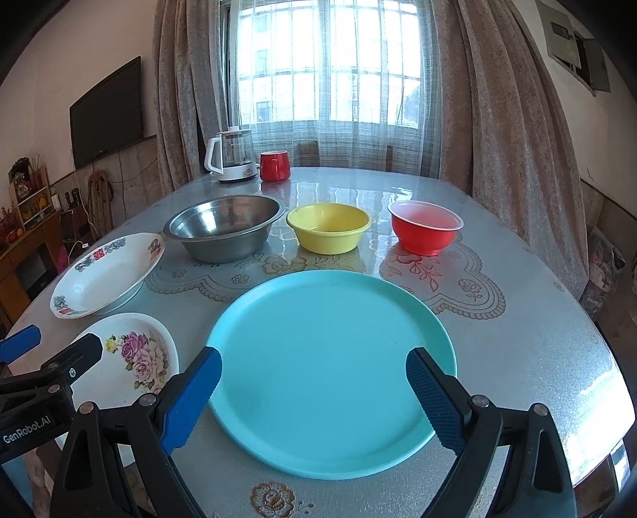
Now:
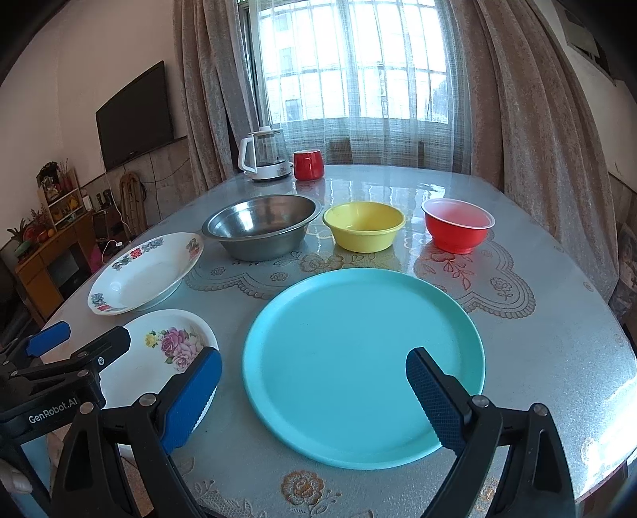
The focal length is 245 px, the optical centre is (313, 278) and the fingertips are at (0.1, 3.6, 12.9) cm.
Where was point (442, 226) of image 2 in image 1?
[409, 227]
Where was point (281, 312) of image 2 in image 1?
[242, 316]
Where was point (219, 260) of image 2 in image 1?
[181, 262]
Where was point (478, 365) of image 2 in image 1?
[450, 366]
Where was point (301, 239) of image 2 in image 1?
[264, 241]
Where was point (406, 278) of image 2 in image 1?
[373, 280]
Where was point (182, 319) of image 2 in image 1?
[141, 323]
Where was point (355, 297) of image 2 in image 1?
[319, 299]
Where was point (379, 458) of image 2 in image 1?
[351, 466]
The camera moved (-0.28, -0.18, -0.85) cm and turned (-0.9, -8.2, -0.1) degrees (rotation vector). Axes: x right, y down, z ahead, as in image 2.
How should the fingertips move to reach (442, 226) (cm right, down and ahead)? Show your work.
Match in image 1: (409, 227)
Lens distortion: too large to triangulate
Estimated depth ≈ 28.2 cm
Right of the camera ≈ 16.8 cm
Down from the camera ≈ -6.8 cm
Offset = (right, down, depth) - fingertips = (16.8, -6.8, 28.2) - (0.1, 3.6, 12.9) = (16.7, -10.4, 15.3) cm
Between the fingers? no
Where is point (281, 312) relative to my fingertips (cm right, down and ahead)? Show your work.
Match in image 1: (242, 316)
Lens distortion: small
Without the rotation = (242, 316) rotated by (0.9, 8.2, 0.1) degrees = (279, 311)
Parallax in x = 279 - 281 = -2 px, too small to triangulate
Estimated depth ≈ 23.7 cm
Right of the camera = (x - centre x) × depth / focal length = (281 - 313) × 23.7 / 245 = -3.1 cm
Down from the camera = (y - centre y) × depth / focal length = (312 - 278) × 23.7 / 245 = 3.3 cm
Offset = (right, down, depth) - fingertips = (-3.1, 3.3, 23.7) - (0.1, 3.6, 12.9) = (-3.2, -0.3, 10.8) cm
Between the fingers? no
